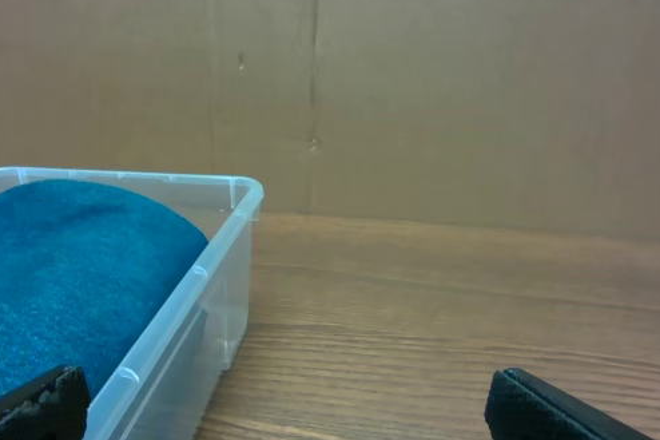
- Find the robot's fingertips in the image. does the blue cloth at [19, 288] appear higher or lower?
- Higher.
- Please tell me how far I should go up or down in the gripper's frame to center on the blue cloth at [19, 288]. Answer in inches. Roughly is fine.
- 2 in down.
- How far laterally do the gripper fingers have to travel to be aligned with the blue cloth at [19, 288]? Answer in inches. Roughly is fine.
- 6 in left.
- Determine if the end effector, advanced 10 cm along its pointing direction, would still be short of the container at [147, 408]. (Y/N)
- N.
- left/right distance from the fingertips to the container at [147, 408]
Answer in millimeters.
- 61 mm left.
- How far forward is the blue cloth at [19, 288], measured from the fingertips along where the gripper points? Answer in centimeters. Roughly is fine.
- 12 cm.
